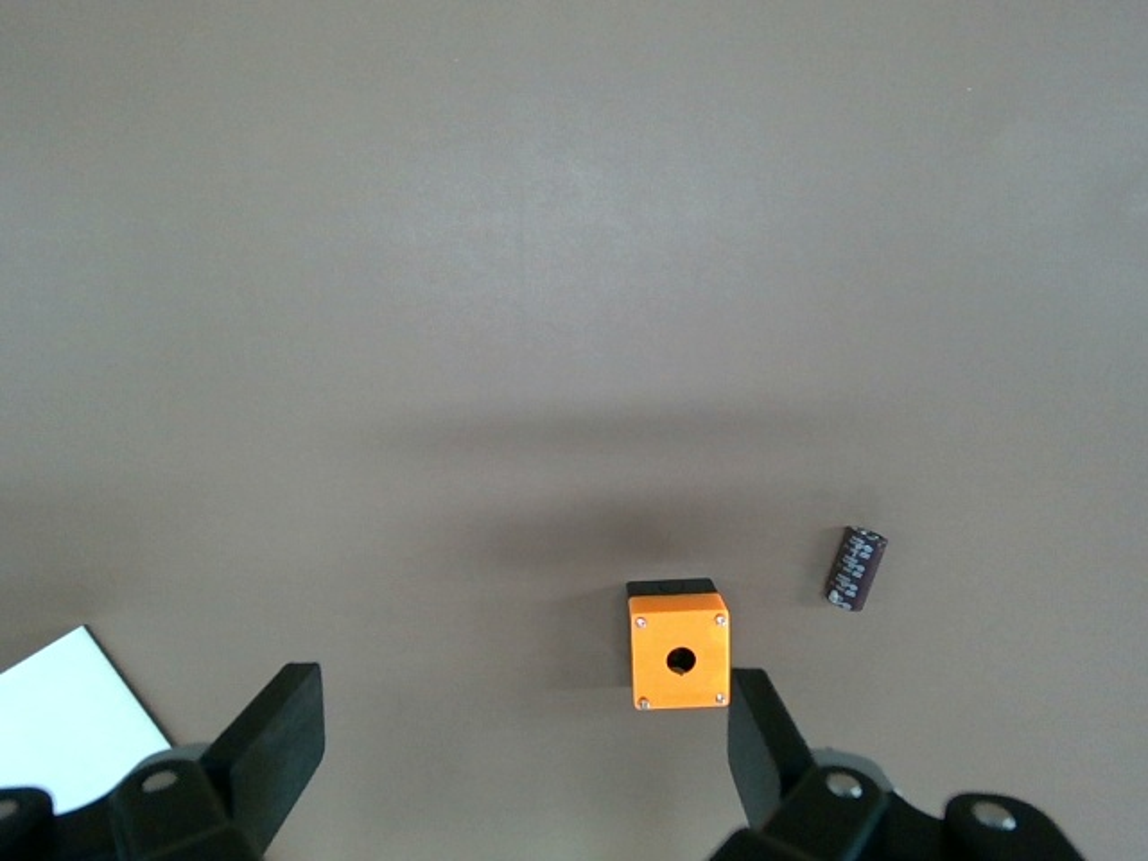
(1) 0.6 inches: is the black cylinder wider than that? Yes or no?
Solution: yes
(2) Quick one: depth of the black cylinder (inches)? Round it.
Solution: roughly 21 inches
